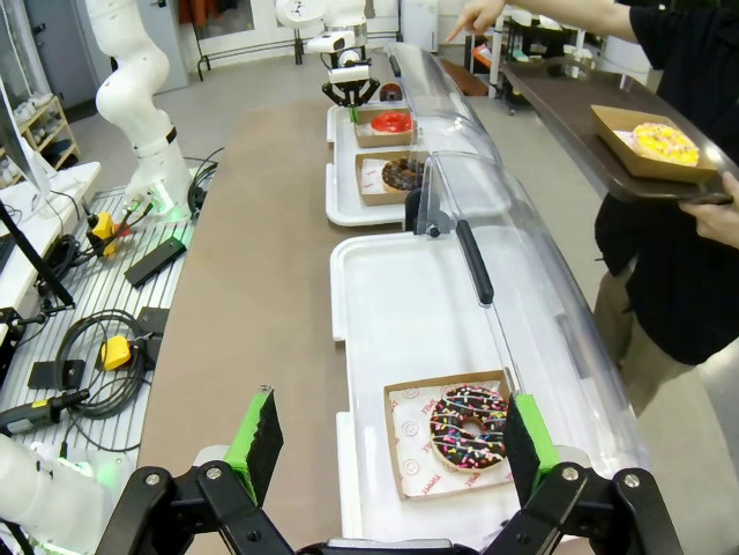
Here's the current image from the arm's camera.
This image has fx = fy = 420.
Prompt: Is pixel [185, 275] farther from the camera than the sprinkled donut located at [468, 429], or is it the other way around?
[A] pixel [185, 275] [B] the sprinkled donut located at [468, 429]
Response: A

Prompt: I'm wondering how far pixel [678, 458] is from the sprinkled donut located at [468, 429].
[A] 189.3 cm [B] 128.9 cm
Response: B

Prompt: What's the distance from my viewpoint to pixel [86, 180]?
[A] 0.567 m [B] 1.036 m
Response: B

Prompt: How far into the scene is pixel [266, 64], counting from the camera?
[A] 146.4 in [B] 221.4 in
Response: A

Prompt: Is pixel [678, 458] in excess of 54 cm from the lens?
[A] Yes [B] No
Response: A

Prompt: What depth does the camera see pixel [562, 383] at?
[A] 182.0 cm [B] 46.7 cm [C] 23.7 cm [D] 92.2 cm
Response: B

